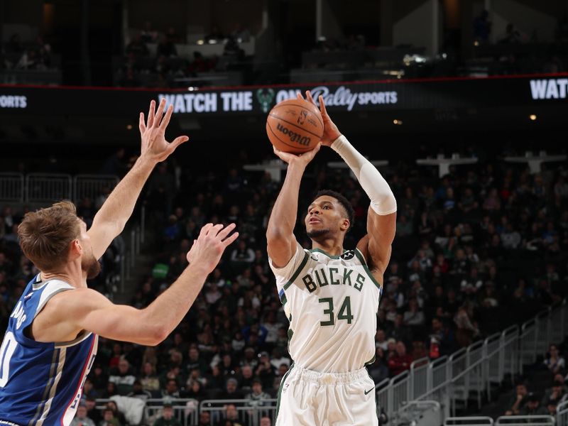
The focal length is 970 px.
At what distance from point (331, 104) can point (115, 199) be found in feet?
58.3

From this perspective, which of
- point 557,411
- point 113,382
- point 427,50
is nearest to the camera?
point 557,411

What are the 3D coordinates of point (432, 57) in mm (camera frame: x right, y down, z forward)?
(3565, -3718, 23297)

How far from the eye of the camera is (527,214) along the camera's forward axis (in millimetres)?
21266

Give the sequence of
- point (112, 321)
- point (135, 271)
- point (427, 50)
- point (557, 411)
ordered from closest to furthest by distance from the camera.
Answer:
point (112, 321)
point (557, 411)
point (135, 271)
point (427, 50)

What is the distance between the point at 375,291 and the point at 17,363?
2843 mm

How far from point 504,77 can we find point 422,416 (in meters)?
9.57

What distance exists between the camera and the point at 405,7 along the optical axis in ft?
93.9

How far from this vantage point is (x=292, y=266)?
6.33 metres

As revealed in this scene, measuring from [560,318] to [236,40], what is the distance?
12.4m

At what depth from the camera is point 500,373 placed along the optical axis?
708 inches

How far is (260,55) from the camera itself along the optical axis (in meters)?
28.9

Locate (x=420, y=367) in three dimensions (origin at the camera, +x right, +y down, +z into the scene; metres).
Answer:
(2.34, 2.64, 16.61)

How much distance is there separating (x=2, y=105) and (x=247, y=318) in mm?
9207

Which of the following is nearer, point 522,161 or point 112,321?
point 112,321

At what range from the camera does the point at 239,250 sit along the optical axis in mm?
21734

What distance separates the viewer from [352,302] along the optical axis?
20.7 feet

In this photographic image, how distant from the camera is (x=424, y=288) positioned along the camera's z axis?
19.7 meters

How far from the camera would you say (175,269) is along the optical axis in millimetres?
21484

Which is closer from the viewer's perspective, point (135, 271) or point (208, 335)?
point (208, 335)

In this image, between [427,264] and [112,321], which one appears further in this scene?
[427,264]

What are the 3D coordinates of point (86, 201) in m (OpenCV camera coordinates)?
(-4.62, -0.27, 22.81)

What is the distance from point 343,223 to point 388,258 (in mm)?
427
